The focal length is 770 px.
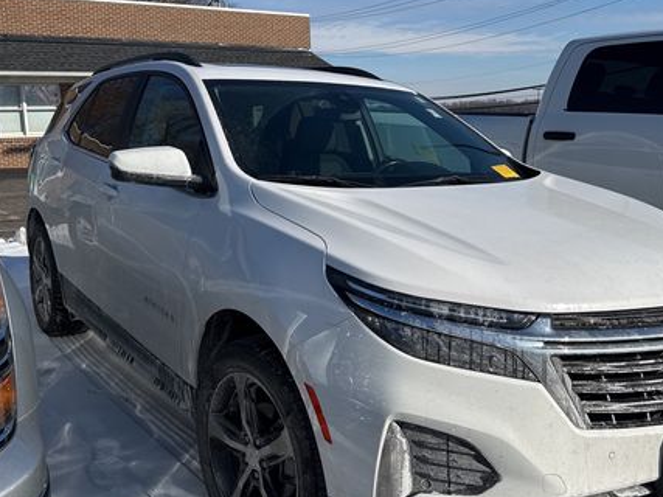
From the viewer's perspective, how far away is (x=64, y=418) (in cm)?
391

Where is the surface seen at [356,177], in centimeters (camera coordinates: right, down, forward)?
(10, -29, 317)

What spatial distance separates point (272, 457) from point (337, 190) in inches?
39.6

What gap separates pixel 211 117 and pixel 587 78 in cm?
388

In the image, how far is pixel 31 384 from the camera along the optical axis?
1.97m

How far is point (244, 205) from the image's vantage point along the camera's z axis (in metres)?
2.80

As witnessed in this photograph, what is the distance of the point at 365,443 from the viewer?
2.12 metres

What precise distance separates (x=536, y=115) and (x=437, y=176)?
3285mm

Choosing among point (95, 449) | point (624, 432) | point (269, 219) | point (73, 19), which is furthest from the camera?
point (73, 19)

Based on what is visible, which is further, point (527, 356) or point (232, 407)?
point (232, 407)

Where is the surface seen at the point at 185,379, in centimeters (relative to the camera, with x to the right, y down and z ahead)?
(-58, 52, 310)

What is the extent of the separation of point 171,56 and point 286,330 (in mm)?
2162

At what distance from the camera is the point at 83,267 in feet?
13.8

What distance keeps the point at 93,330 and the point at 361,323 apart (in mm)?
2451

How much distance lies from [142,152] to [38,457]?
55.2 inches

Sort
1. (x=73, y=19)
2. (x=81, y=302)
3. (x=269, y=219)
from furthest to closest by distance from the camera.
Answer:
(x=73, y=19)
(x=81, y=302)
(x=269, y=219)

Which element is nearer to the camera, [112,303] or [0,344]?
[0,344]

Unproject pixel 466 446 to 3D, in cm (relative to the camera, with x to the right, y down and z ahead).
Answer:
(36, 53, 208)

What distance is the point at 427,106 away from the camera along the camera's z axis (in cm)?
418

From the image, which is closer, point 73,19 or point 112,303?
point 112,303

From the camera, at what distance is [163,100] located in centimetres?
375

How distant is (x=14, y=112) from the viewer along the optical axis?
69.5 feet

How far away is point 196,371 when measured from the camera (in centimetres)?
298
